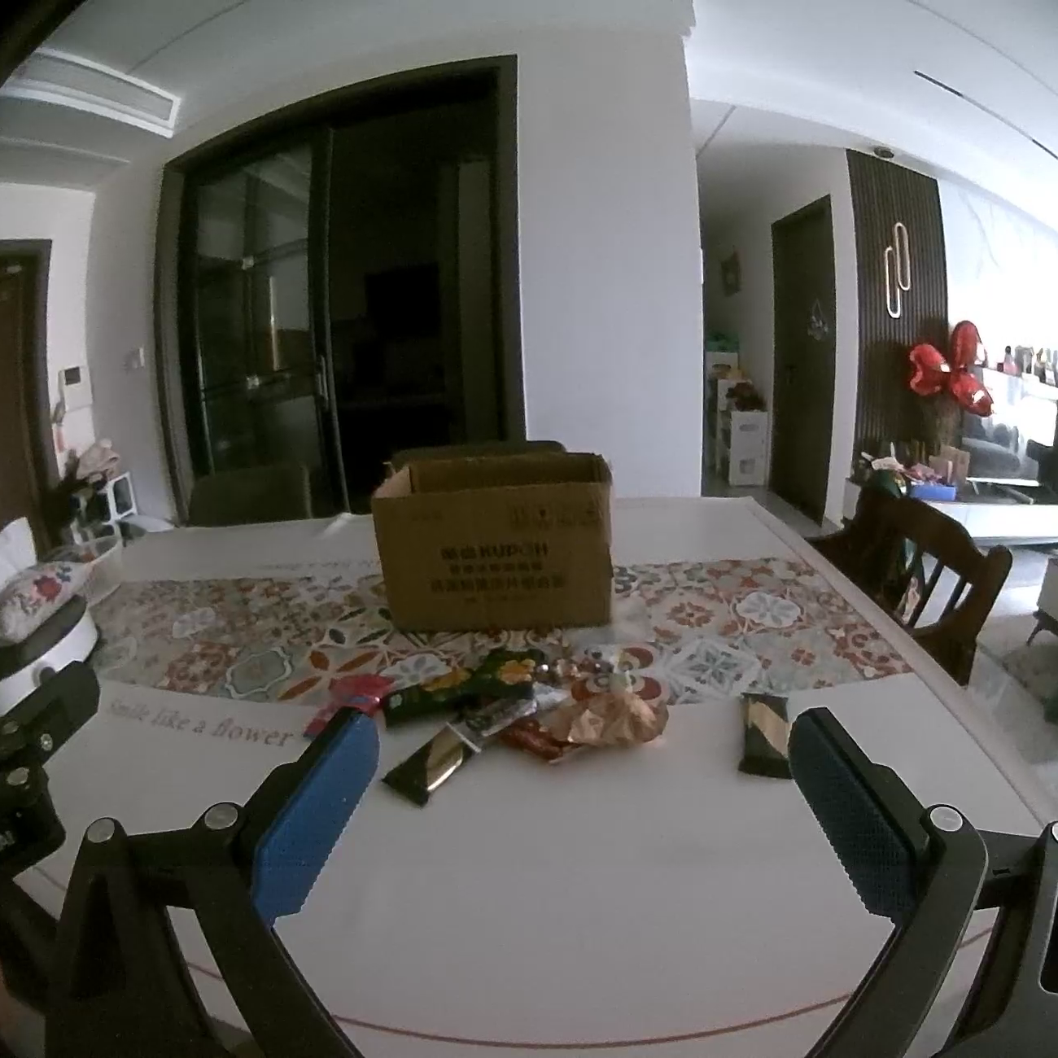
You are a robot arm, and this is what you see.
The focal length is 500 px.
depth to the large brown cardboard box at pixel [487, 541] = 465mm
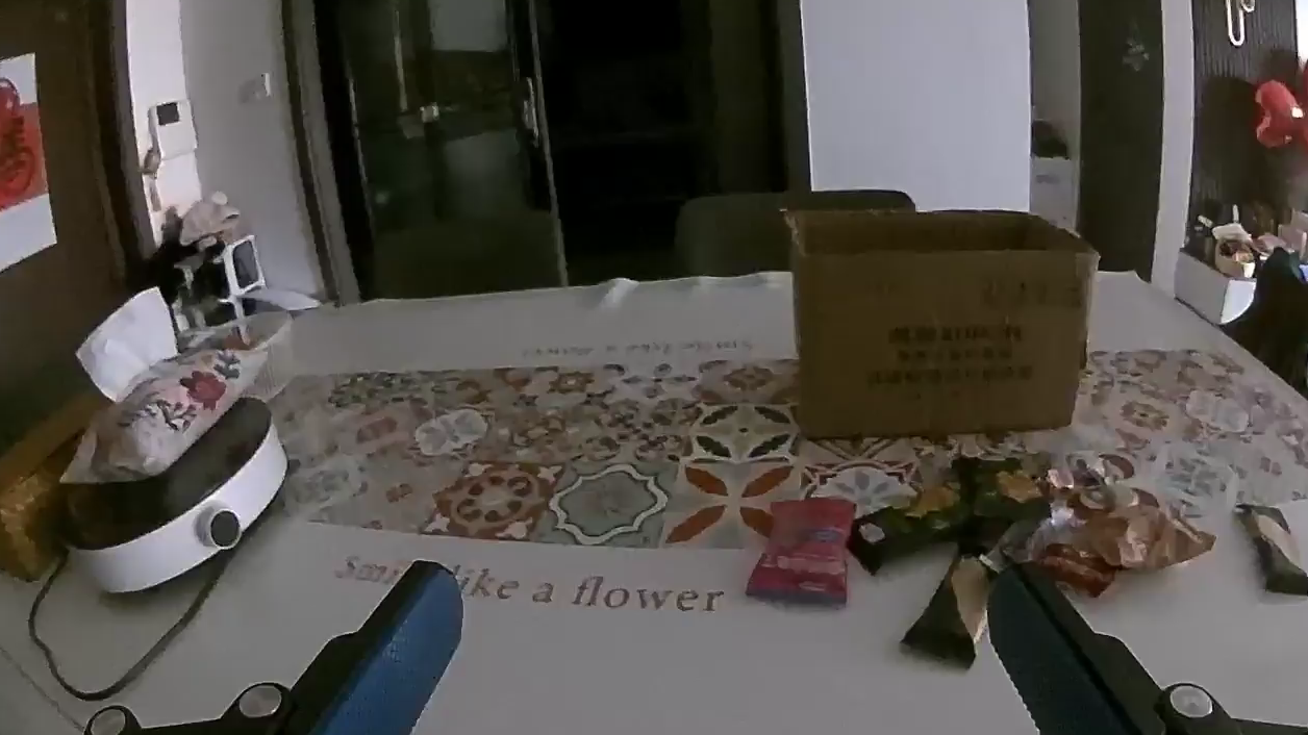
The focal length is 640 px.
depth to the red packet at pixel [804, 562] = 360mm
